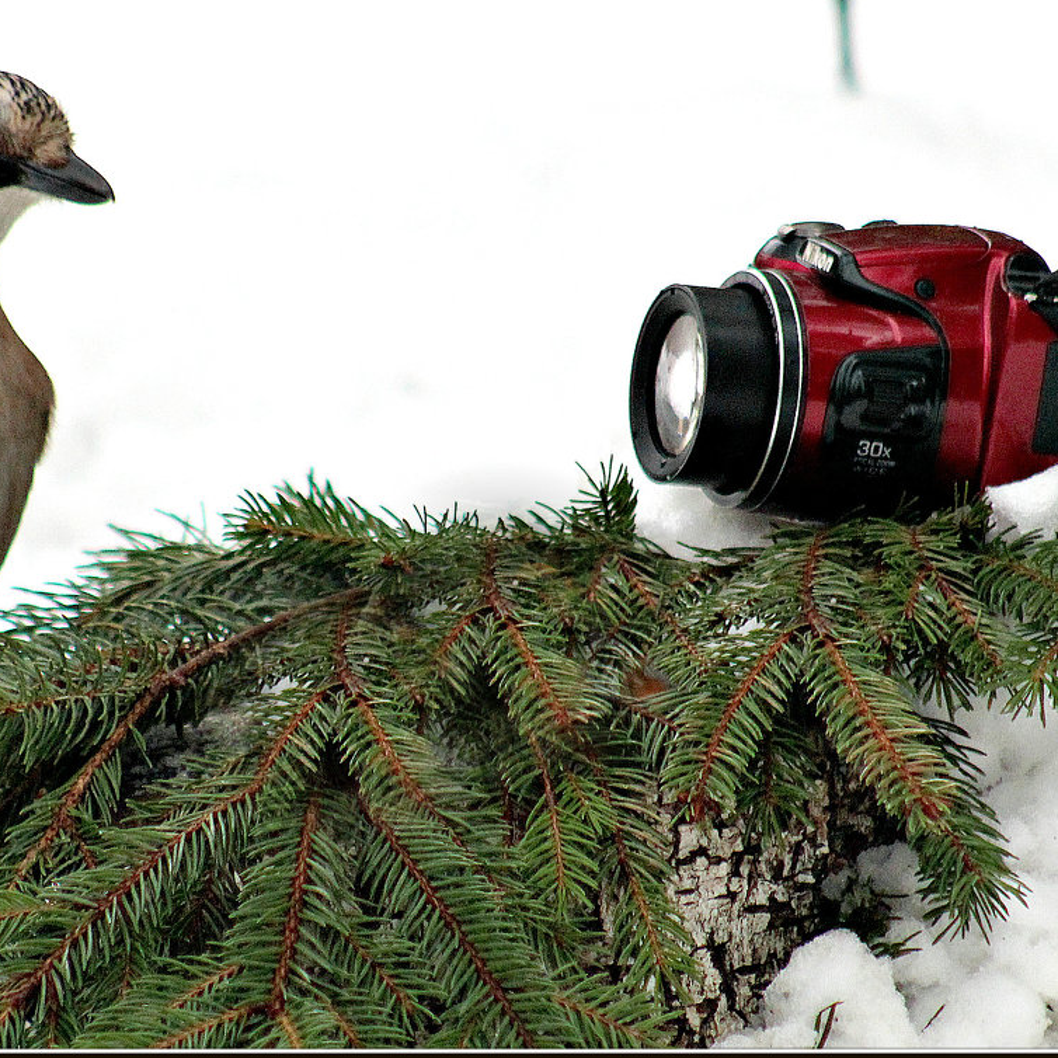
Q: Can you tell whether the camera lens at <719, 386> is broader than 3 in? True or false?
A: False.
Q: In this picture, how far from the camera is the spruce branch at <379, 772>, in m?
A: 0.531 m from the camera.
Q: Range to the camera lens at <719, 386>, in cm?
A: Estimated at 59.3 cm.
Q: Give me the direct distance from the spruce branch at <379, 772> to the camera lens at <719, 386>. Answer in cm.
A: approx 15.0 cm
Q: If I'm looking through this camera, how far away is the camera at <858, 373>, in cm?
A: Approximately 58.6 cm.
